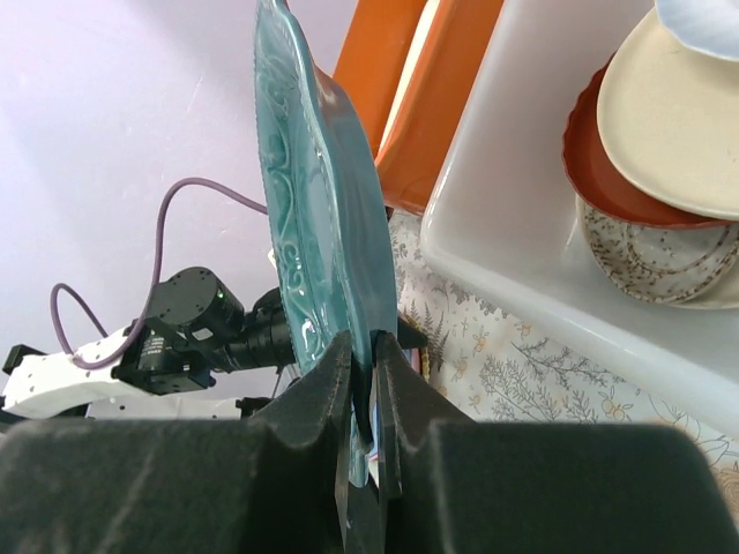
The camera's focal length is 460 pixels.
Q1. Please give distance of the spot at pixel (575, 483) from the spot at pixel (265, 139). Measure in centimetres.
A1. 20.5 centimetres

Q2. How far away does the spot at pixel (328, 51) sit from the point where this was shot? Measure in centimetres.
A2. 85.9 centimetres

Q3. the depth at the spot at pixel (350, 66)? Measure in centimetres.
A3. 58.7 centimetres

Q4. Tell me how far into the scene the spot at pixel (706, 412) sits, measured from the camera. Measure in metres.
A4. 0.156 metres

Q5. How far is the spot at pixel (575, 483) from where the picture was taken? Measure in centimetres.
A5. 3.1 centimetres

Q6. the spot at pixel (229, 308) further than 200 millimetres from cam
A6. yes

